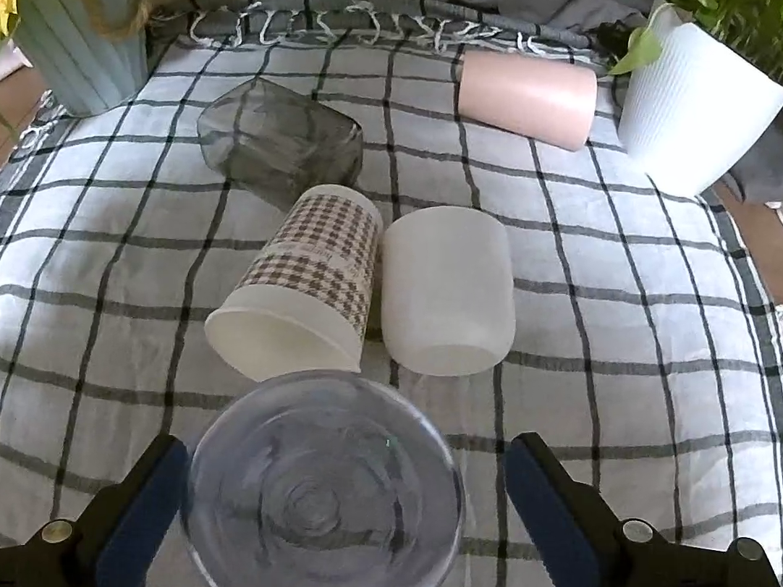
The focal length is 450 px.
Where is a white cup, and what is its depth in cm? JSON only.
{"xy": [445, 292], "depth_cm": 19.0}
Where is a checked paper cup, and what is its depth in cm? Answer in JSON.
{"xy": [304, 285], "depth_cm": 17.8}
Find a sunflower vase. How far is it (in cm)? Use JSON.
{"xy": [87, 39], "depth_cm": 26.9}
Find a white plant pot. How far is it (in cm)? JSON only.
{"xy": [695, 111], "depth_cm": 23.6}
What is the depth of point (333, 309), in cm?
17.9
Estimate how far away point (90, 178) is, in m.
0.30
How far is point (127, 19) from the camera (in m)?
0.28
